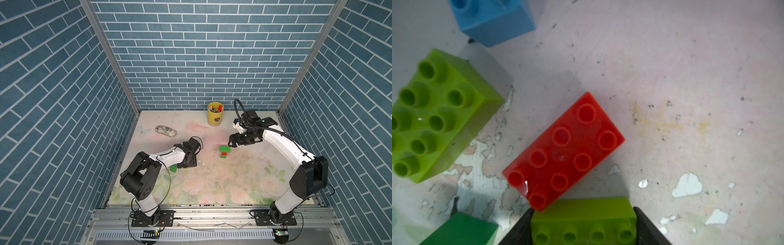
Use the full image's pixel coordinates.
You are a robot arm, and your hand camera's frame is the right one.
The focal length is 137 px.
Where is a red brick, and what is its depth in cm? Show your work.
Location: (564, 152)
Edge pixels: (518, 191), (607, 115)
Apparent size = √((607 - 518)² + (191 - 115)²) = 117 px
Physical size ≈ 6.0 cm
Depth = focal length × physical size / apparent size = 137 × 6.0 / 117 = 7.0 cm
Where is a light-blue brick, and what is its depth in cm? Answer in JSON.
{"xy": [493, 18], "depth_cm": 6.2}
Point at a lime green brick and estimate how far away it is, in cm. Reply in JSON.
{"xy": [583, 225], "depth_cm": 7.7}
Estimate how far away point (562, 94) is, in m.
0.085
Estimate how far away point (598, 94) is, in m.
0.085
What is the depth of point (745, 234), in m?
0.102
